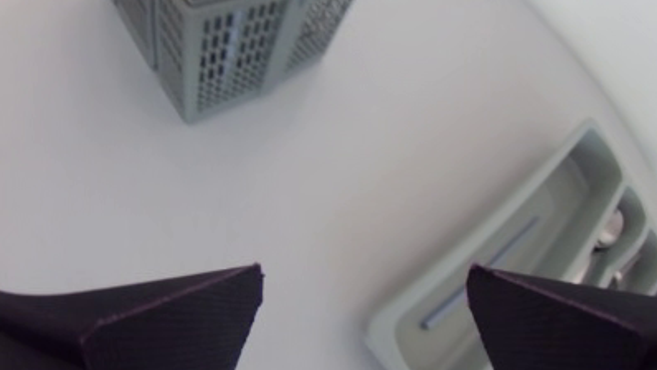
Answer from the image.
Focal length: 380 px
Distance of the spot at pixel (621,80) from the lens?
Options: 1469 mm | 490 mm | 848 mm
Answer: 490 mm
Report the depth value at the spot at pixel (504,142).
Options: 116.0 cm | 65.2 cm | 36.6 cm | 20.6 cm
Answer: 36.6 cm
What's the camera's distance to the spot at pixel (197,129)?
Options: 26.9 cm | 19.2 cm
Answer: 26.9 cm
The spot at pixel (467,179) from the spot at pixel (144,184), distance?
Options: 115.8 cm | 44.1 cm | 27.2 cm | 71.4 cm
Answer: 27.2 cm
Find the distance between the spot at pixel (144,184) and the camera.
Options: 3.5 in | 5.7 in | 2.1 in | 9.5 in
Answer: 9.5 in
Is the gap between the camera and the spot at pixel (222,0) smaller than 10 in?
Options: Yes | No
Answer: Yes
